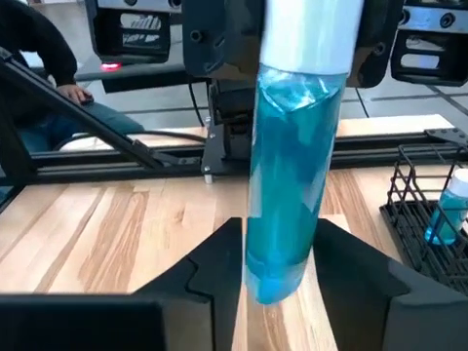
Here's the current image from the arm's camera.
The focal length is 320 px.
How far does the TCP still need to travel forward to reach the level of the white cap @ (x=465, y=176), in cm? 19.5
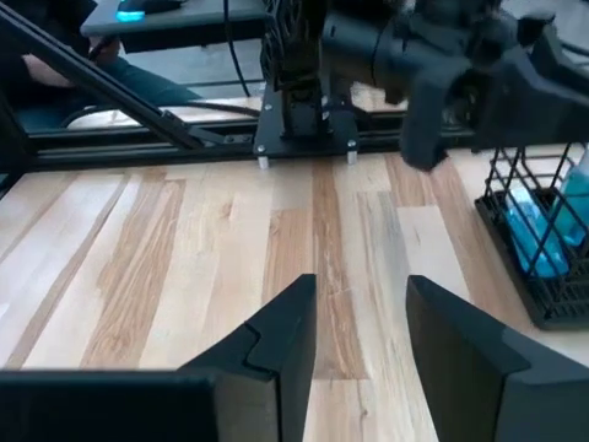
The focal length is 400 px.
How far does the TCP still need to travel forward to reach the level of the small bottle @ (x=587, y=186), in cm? 19.8
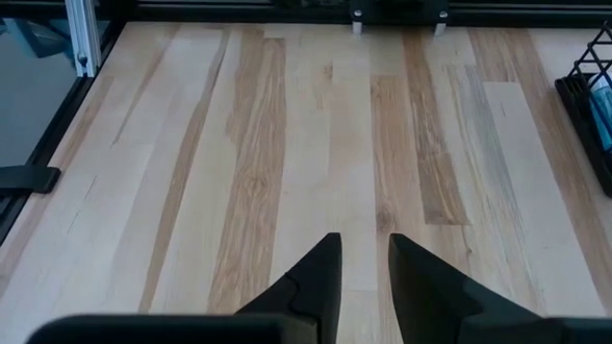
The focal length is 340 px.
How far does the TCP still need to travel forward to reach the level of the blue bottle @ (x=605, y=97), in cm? 24.3
